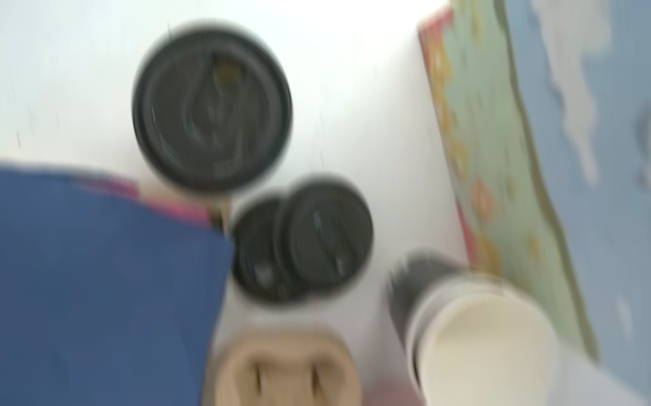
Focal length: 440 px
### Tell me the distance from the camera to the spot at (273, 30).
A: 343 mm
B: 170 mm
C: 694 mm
A

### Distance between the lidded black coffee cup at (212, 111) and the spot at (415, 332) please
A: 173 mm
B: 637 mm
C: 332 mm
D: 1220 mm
A

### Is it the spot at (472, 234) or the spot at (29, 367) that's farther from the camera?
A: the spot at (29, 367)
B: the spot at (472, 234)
B

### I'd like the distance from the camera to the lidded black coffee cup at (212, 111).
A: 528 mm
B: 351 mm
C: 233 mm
C

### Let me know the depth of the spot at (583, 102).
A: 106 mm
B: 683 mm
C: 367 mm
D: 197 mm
D

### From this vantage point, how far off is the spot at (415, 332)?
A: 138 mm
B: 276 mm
B

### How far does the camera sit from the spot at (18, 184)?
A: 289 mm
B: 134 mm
A

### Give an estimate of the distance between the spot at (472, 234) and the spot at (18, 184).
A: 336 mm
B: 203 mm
A

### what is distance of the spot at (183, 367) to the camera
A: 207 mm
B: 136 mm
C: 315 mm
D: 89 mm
C

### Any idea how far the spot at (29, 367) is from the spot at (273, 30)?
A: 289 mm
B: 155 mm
A

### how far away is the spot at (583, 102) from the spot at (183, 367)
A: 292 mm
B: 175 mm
A

